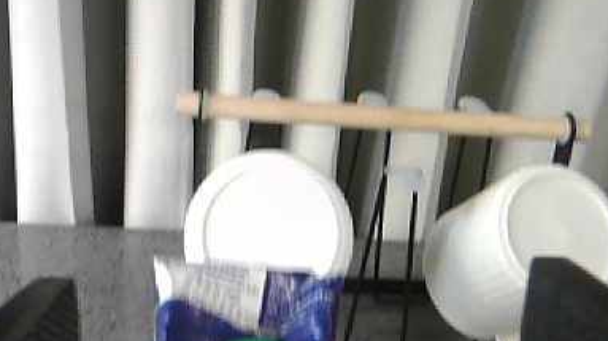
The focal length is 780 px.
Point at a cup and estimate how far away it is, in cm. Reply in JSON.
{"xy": [546, 211], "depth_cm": 40.5}
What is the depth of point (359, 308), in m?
0.559
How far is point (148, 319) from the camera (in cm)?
53.1
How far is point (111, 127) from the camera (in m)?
0.613
